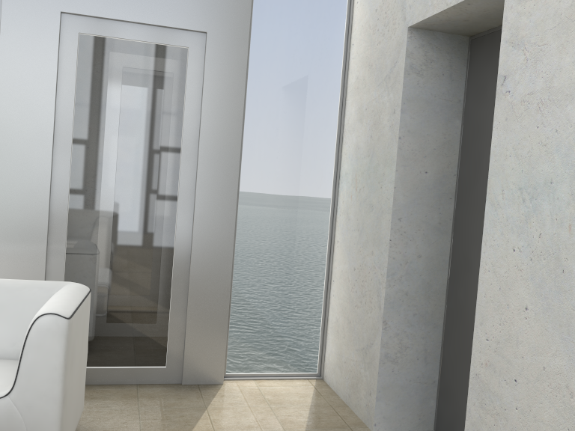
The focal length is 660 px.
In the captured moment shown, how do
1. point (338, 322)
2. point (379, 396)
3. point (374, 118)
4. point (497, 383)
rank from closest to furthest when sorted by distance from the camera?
point (497, 383) < point (379, 396) < point (374, 118) < point (338, 322)

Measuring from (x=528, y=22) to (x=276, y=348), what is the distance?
265 cm

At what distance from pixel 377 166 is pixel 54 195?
5.96 feet

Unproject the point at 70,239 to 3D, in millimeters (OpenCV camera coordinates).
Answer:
(-1236, 134, 3843)

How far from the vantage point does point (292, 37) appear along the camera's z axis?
4.14 meters

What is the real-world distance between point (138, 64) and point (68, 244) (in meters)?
1.10

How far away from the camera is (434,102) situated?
11.2 ft

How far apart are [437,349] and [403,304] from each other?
329mm

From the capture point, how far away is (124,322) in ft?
12.9

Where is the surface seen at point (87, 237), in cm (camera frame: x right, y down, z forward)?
(-114, 13, 386)

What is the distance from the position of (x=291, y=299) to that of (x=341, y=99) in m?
1.33

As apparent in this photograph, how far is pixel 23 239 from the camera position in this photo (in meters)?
3.75

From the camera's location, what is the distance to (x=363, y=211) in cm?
379

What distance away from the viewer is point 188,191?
3966mm

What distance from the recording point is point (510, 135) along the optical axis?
238 cm

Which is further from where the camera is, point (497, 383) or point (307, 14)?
point (307, 14)

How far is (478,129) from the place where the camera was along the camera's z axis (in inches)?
129

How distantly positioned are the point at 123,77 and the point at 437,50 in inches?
69.6

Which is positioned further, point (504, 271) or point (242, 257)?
point (242, 257)

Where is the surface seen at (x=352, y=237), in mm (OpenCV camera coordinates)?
(387, 132, 3950)

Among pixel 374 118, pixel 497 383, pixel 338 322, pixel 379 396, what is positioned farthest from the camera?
pixel 338 322

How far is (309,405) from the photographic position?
381cm

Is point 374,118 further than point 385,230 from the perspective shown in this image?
Yes
